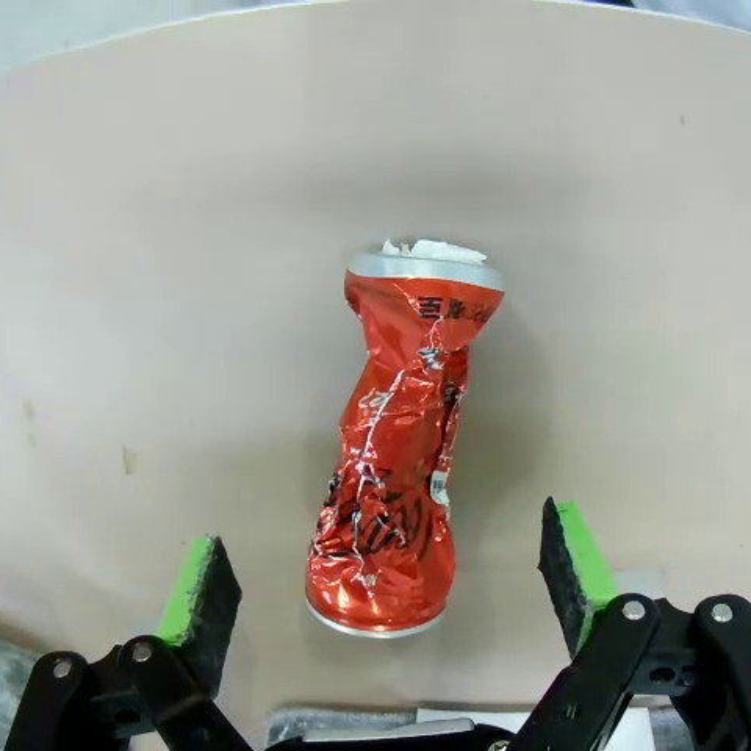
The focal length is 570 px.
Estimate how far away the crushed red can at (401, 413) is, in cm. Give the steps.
True size ≈ 12.6 cm
Opposite edges: (363, 633), (431, 242)
Apparent size = √((431 - 363)² + (633 - 242)²) = 397 px
Distance from the camera = focal length × true size / apparent size = 570 × 12.6 / 397 = 18.1 cm
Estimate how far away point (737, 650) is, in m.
0.076
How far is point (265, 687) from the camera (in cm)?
24.1
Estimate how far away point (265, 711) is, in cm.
24.4
